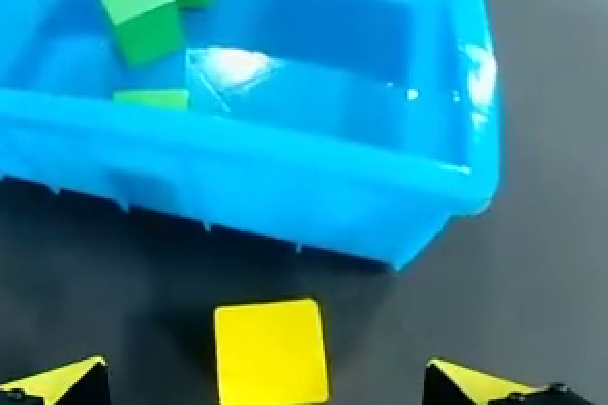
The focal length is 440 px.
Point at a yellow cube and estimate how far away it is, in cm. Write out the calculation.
Location: (271, 354)
Endpoints: (216, 360), (325, 350)
Apparent size = sqrt((325 - 216)^2 + (360 - 350)^2) = 109 px
True size: about 3.1 cm
Distance = focal length * true size / apparent size = 440 * 3.1 / 109 = 12.5 cm
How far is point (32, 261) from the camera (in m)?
0.163
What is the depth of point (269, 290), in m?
0.157
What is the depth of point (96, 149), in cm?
12.4
